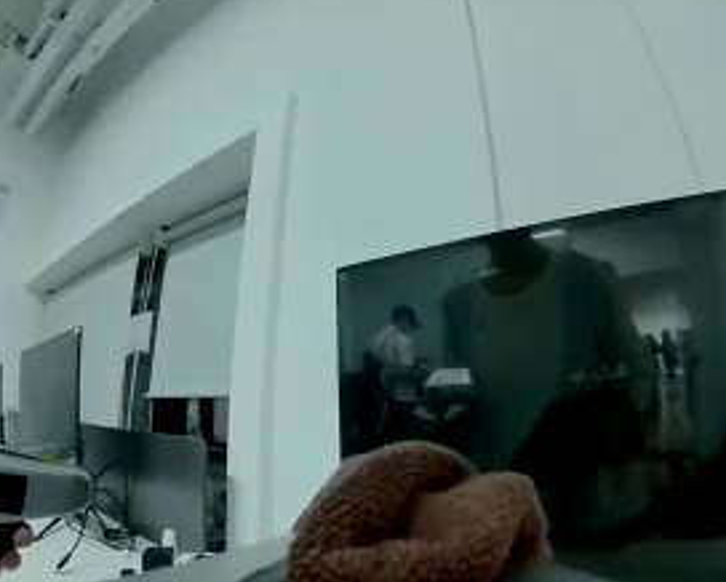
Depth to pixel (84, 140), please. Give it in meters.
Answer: Around 2.14 meters.
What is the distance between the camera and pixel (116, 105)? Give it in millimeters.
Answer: Looks like 1948 millimeters.
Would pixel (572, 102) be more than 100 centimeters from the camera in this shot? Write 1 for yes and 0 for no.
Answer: 0
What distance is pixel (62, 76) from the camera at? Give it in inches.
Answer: The depth is 73 inches.
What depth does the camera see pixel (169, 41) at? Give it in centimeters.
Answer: Around 178 centimeters.
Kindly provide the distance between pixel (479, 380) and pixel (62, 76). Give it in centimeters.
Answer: 266 centimeters or so.
